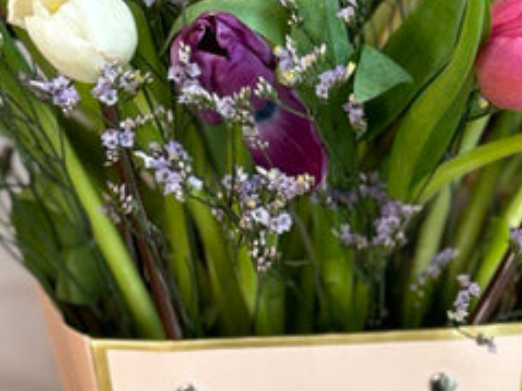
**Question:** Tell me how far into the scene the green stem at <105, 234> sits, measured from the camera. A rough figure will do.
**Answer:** 75 centimetres

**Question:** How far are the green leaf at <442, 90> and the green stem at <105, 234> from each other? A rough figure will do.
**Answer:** 12 centimetres

